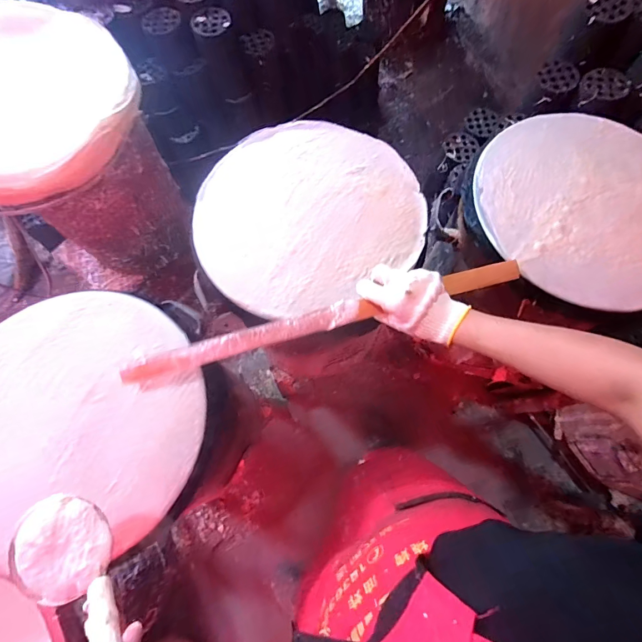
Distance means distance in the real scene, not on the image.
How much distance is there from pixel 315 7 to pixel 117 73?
2.946ft

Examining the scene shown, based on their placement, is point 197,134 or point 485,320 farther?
point 197,134

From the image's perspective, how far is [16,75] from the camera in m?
0.645

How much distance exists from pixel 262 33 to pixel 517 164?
32.43 inches

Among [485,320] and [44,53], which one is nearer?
[485,320]

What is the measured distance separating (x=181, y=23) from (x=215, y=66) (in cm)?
11.9

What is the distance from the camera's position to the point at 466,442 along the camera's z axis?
1310 mm

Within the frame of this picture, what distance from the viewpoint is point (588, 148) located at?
633 mm

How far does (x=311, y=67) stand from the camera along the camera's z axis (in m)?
1.210

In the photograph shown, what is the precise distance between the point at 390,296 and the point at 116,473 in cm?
42.5

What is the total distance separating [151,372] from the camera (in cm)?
49.1

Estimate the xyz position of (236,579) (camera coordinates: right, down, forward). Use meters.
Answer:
(-0.267, 0.818, 1.161)

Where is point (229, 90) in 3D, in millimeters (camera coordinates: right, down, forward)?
(-269, -674, 1073)

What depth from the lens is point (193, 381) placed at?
52.1 centimetres

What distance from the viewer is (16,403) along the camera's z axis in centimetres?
52.0

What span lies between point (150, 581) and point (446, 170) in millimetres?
1351

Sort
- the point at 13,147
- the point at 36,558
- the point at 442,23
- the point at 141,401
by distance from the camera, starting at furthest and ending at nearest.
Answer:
the point at 442,23 > the point at 13,147 > the point at 141,401 > the point at 36,558

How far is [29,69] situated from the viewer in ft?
2.134

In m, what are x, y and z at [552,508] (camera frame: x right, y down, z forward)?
(0.747, 0.605, 1.185)

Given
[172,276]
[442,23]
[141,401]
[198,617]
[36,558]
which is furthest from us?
[442,23]

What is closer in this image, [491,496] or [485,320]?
[485,320]

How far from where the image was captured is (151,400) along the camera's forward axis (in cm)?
51.1

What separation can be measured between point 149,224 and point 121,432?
20.55 inches
